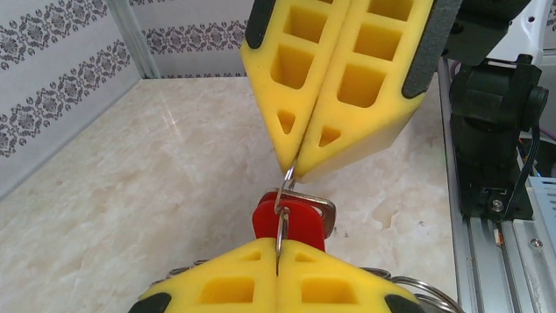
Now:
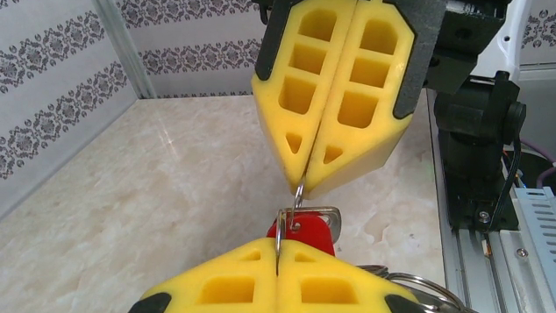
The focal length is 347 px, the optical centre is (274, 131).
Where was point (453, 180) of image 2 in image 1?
[466, 167]
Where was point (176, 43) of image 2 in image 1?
[181, 21]
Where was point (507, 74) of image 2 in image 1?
[530, 57]
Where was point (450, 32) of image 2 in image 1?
moved
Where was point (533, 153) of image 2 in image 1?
[551, 142]
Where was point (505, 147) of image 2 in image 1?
[522, 134]
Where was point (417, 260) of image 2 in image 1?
[427, 248]
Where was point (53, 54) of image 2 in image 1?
[54, 31]
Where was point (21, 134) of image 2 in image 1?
[23, 112]
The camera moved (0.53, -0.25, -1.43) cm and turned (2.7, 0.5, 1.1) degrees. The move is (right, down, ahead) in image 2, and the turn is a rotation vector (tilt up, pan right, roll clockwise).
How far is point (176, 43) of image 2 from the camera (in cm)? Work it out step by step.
In image 1: (181, 21)
Lens distortion: small
Corrected for the turn = (181, 21) rotated by (-2.7, -0.5, -1.1) degrees = (177, 40)
Shift in y = 40 − 43 = -3 px, too small to triangulate
Depth by eye ≈ 87.2 cm
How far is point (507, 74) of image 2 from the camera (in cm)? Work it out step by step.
In image 1: (530, 57)
Lens distortion: small
Corrected for the turn = (530, 57) rotated by (-2.7, -0.5, -1.1) degrees = (522, 70)
Shift in x = 522 − 507 = 15 px
Pixels from centre = 522 − 274 = 248 px
Depth = (focal length × move right − pixels from centre × move ahead) ÷ shift = (347 × 0.53 − 248 × (-1.43)) ÷ 15 = (183.91 − (-354.64)) ÷ 15 = 538.55 ÷ 15 = 35.9 cm
